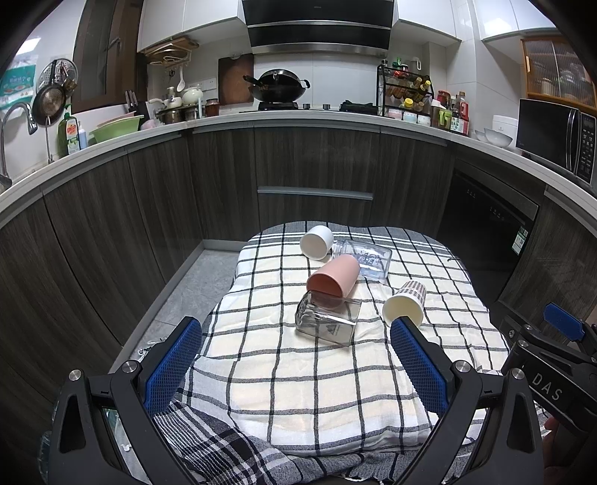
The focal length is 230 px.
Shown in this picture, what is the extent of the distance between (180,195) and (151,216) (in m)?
0.25

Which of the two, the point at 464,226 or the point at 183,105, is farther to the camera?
the point at 183,105

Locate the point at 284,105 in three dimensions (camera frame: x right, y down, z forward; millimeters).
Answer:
(-65, -827, 1096)

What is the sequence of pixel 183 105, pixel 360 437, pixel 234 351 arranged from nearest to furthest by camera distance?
pixel 360 437, pixel 234 351, pixel 183 105

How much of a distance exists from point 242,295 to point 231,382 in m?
0.19

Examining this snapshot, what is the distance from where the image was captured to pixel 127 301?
0.73 metres

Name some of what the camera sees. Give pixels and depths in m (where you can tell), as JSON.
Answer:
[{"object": "floor", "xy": [187, 295], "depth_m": 1.103}, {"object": "pink cup", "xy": [333, 275], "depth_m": 0.379}, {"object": "clear bottle", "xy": [368, 258]}, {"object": "clear square glass", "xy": [327, 321]}, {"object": "checked cloth", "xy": [317, 388], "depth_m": 0.279}, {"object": "white cup", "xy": [316, 241], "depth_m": 0.515}]

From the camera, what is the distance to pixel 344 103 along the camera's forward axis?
104.4cm

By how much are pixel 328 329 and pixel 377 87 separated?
5.206 ft

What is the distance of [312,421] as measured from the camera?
0.776 feet

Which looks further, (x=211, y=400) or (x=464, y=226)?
(x=464, y=226)

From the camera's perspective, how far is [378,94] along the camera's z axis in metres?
1.20

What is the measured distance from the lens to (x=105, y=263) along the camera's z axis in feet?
1.99

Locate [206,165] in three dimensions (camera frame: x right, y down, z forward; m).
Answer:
(-0.485, -0.471, 1.108)

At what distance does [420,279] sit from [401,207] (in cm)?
73.6

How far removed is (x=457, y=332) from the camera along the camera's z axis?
0.34 metres

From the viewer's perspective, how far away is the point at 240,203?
1.21 metres

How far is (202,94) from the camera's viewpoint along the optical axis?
125.0cm
